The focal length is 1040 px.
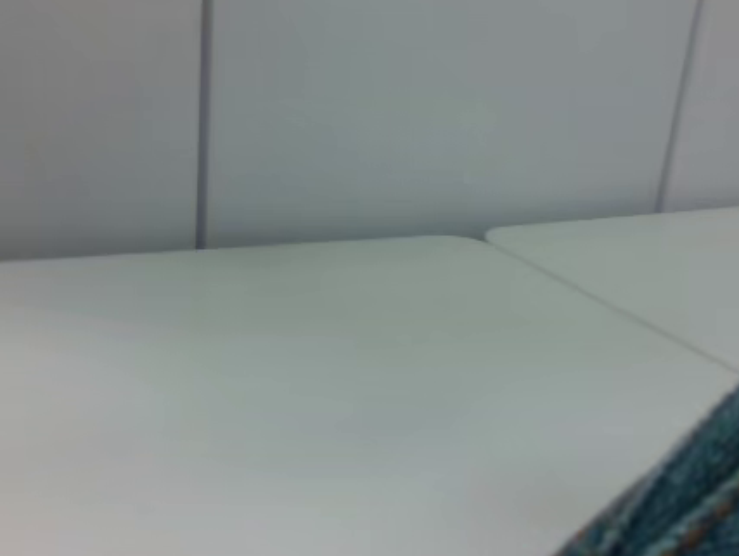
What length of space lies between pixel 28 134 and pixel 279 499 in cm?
29.6

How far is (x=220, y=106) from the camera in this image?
622 millimetres

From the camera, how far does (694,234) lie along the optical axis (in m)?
0.789

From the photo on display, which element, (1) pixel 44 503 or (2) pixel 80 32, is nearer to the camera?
(1) pixel 44 503

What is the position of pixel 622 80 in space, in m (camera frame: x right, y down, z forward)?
(0.182, -0.142, 0.759)

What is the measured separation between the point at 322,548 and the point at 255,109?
34.5cm

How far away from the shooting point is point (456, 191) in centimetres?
73.3

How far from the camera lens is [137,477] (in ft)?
1.266

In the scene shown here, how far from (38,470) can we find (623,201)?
55.1cm

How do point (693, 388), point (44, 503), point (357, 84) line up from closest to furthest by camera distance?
point (44, 503), point (693, 388), point (357, 84)

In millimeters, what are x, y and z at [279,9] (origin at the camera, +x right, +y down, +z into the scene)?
(-52, -156, 613)

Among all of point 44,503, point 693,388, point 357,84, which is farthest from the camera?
point 357,84

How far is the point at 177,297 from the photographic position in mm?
566

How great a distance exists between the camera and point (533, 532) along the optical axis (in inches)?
14.64

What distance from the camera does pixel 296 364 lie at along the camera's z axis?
496mm

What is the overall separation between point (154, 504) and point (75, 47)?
0.296 metres

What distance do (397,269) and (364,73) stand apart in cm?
12.5

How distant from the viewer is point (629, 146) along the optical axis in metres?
0.792

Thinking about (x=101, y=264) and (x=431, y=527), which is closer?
(x=431, y=527)

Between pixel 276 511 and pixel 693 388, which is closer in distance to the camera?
pixel 276 511

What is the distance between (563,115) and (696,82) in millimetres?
121

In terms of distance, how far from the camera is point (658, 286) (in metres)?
0.664

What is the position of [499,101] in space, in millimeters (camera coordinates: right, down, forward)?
(89, -121, 717)
